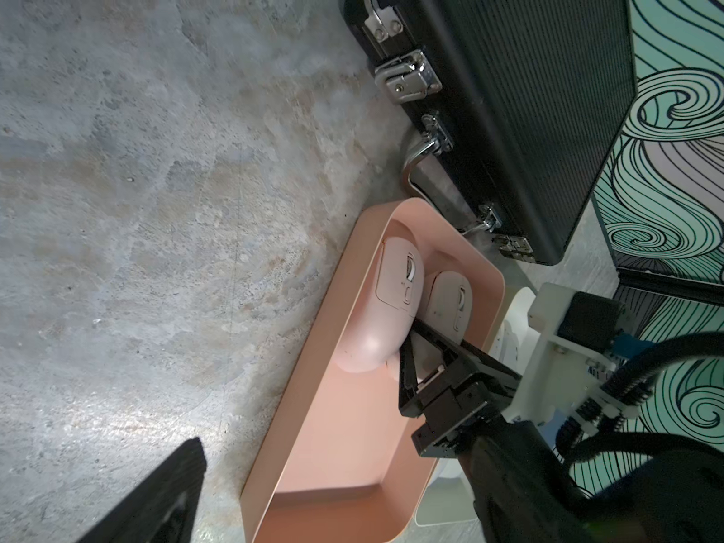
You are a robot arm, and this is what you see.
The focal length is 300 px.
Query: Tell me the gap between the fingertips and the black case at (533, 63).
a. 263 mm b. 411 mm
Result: a.
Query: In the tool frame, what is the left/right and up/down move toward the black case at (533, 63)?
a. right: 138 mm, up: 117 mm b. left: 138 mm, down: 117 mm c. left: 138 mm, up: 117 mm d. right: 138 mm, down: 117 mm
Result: a.
